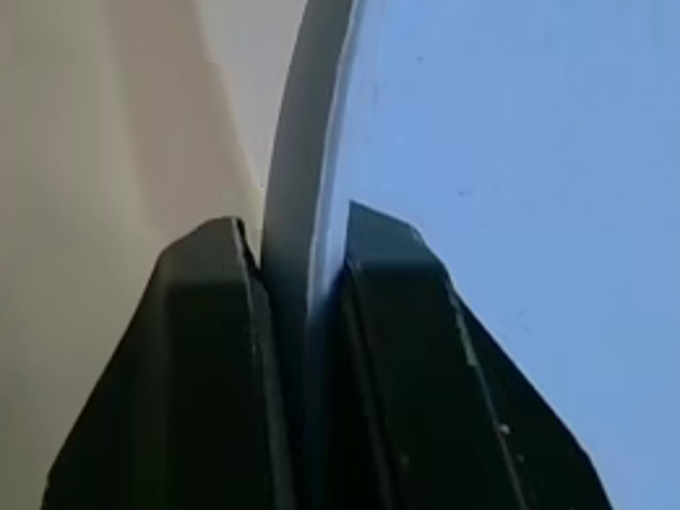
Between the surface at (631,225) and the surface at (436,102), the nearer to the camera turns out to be the surface at (436,102).
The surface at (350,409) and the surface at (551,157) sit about 8.2 centimeters from each other.
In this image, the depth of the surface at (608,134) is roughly 15.4 centimeters.
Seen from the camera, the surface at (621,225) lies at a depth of 15.7 centimeters.
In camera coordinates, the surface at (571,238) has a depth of 14.7 centimeters.
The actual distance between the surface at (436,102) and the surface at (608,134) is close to 3.8 centimeters.
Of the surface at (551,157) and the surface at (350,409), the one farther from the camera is the surface at (551,157).
